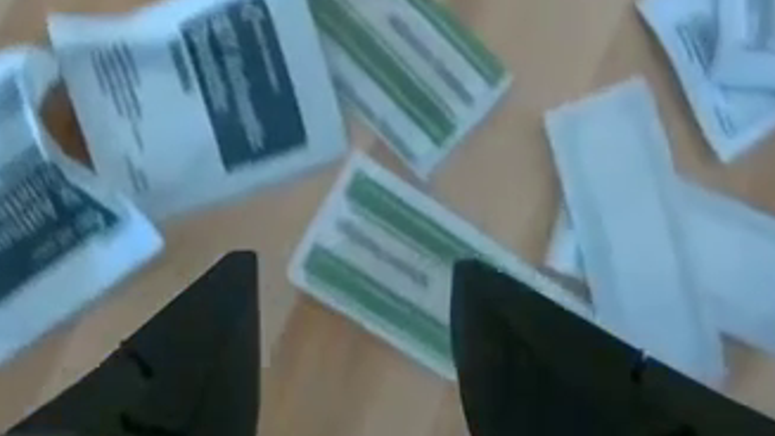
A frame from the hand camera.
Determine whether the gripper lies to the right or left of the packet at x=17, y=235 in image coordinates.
right
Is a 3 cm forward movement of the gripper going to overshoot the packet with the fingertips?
nope
